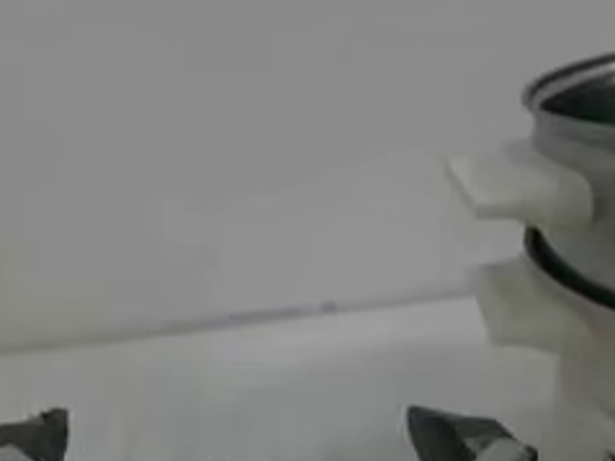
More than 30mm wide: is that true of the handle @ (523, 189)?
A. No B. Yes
B
